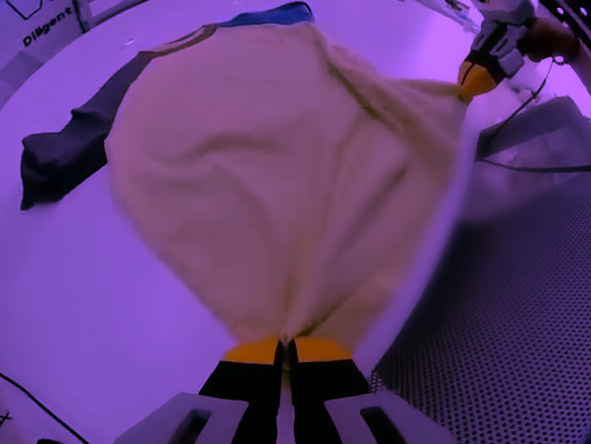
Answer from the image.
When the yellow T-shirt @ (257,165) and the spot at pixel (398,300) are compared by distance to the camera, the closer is the spot at pixel (398,300).
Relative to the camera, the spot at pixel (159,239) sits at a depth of 134 mm.
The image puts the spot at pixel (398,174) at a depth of 168 mm.
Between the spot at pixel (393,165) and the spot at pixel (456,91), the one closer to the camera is the spot at pixel (393,165).
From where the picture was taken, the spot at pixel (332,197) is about 156 mm away.
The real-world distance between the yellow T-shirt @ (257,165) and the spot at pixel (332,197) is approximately 56 mm.
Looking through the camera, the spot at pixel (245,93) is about 196 mm away.
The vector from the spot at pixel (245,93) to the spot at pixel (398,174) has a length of 153 mm.
